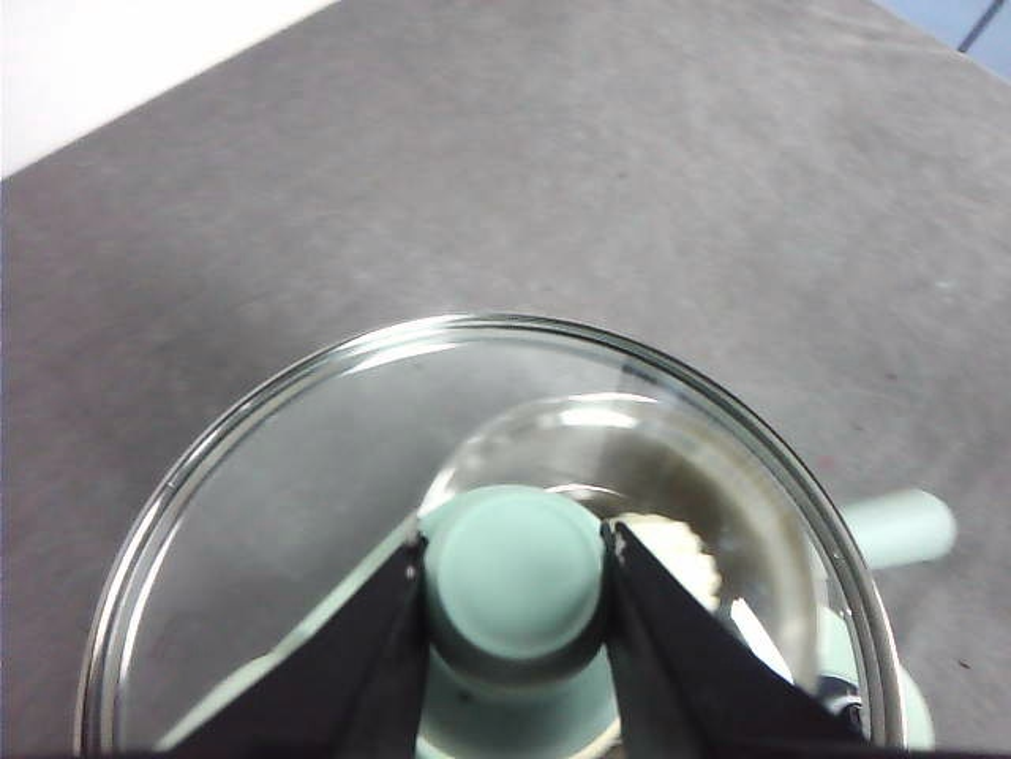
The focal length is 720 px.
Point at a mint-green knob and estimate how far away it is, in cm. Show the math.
Pixel: (514, 557)
Endpoints: (509, 486), (521, 684)
Span in the image = sqrt((521 - 509)^2 + (684 - 486)^2) = 198 px
Real span ≈ 2.9 cm
Distance from the camera = focal length * real span / span in the image = 720 * 2.9 / 198 = 10.5 cm
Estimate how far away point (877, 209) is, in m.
0.574
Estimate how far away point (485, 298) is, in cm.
48.4
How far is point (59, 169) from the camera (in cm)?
49.1
